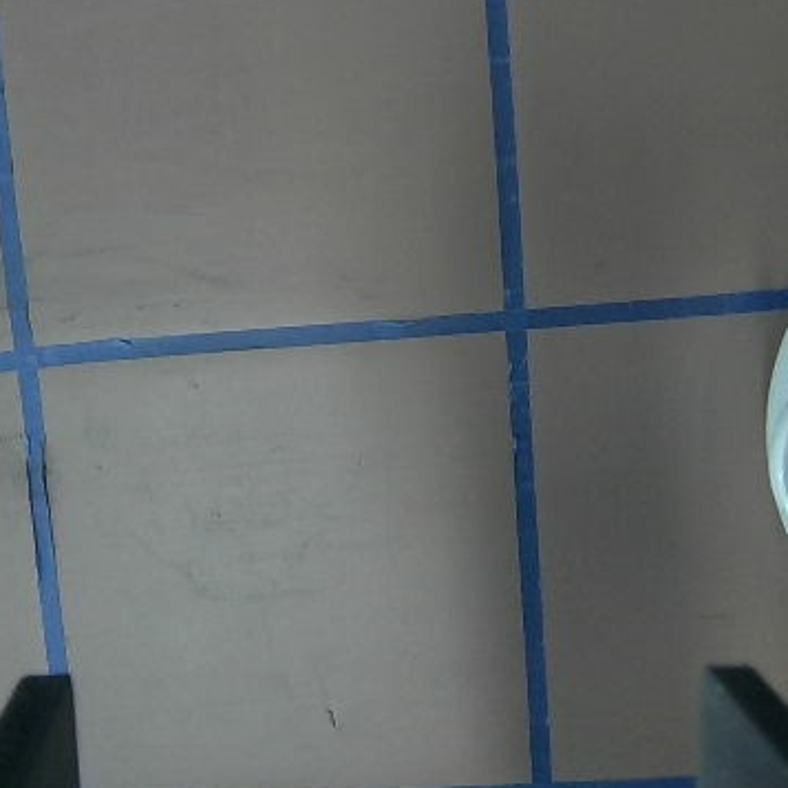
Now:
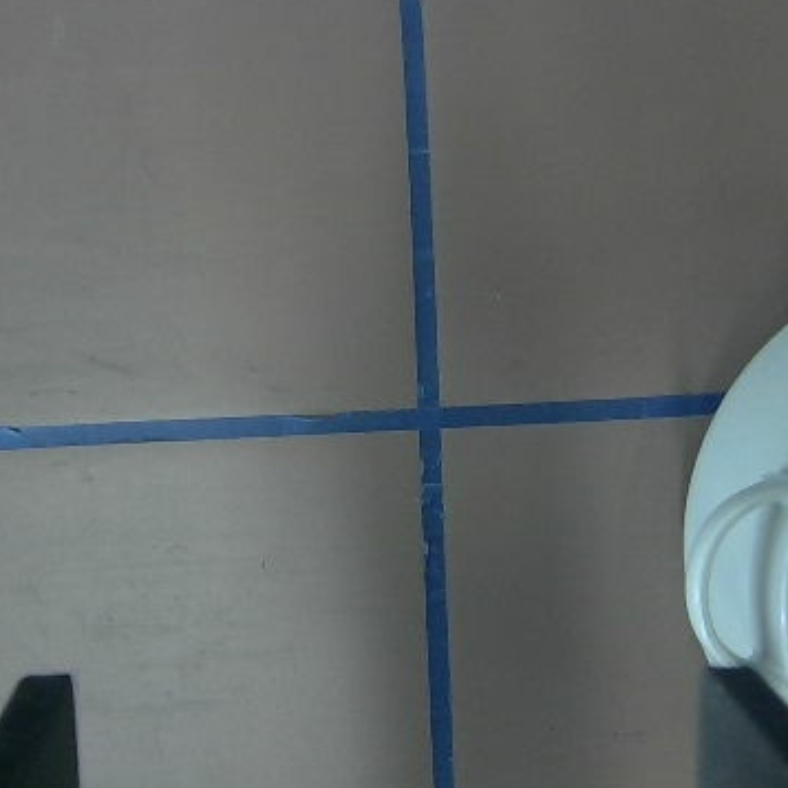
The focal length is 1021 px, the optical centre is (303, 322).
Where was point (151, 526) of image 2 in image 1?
[254, 428]
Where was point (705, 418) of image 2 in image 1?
[787, 311]
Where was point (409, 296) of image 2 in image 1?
[493, 203]
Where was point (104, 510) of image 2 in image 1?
[210, 415]
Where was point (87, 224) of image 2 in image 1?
[184, 145]
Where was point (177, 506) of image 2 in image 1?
[278, 409]
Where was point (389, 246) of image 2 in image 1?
[473, 155]
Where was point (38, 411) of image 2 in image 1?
[145, 324]
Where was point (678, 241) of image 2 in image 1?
[759, 139]
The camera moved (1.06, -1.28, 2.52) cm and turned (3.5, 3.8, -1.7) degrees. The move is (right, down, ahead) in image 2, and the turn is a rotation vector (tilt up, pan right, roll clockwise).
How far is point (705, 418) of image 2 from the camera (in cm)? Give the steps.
Match in image 1: (787, 311)
Lens distortion: small
With the camera's turn undone = (787, 311) rotated by (-3.5, -3.8, 1.7) degrees = (706, 386)
Shift in y = 386 − 418 = -32 px
Pixels from centre = 386 − 322 = 64 px
Depth = (focal length × move down − pixels from centre × move ahead) / shift = (1021 × (-1.28) − 64 × 2.52) / (-32) = (-1306.88 − 161.28) / (-32) = -1468.16 / (-32) = 45.9 cm
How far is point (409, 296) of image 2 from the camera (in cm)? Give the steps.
Match in image 1: (493, 203)
Lens distortion: small
With the camera's turn undone = (493, 203) rotated by (-3.5, -3.8, 1.7) degrees = (425, 271)
Shift in y = 271 − 296 = -25 px
Pixels from centre = 271 − 322 = -51 px
Depth = (focal length × move down − pixels from centre × move ahead) / shift = (1021 × (-1.28) − (-51) × 2.52) / (-25) = (-1306.88 − (-128.52)) / (-25) = -1178.36 / (-25) = 47.1 cm
